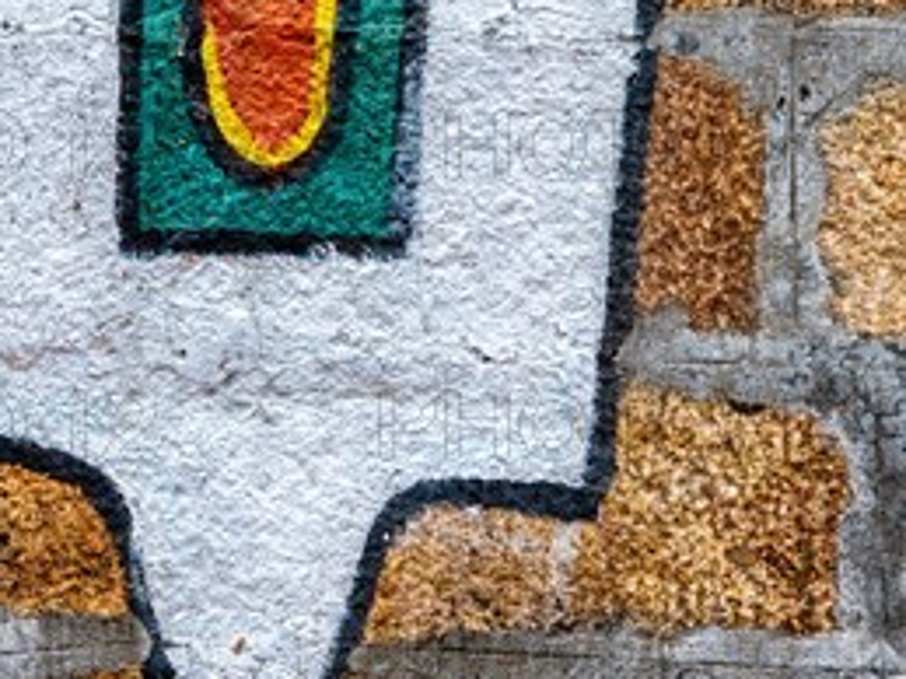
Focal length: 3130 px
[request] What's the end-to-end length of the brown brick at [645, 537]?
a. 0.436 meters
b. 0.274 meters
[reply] b. 0.274 meters
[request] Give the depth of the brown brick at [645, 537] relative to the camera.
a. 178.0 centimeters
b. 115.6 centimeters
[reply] a. 178.0 centimeters
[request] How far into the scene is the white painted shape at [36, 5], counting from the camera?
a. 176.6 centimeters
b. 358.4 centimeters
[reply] a. 176.6 centimeters
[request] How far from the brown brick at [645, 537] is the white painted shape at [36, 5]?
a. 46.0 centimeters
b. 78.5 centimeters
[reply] a. 46.0 centimeters
